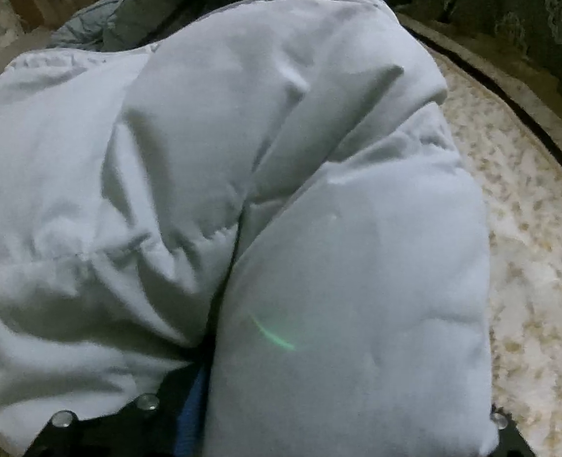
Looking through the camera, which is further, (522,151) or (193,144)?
(522,151)

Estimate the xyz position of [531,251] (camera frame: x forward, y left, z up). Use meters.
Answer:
(0.135, -0.150, -0.008)

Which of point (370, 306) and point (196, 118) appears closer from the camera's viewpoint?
point (370, 306)

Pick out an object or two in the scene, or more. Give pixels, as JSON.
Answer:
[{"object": "blue strip", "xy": [190, 428]}]

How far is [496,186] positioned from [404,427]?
193mm

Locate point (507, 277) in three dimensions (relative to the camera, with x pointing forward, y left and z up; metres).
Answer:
(0.133, -0.126, -0.023)

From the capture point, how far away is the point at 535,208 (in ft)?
0.49

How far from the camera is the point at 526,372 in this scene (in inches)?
3.83

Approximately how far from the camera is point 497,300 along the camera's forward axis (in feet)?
0.42

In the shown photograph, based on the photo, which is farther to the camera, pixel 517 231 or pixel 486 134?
pixel 486 134

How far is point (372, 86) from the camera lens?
8.3 centimetres

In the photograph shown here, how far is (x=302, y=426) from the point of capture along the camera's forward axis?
0.05 meters

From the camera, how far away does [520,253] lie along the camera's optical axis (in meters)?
0.14

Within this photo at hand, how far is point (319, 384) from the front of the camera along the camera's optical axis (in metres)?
0.06

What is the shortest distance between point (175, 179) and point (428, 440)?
0.301 ft

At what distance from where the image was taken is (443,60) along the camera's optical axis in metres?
0.31

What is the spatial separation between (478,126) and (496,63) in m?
0.16
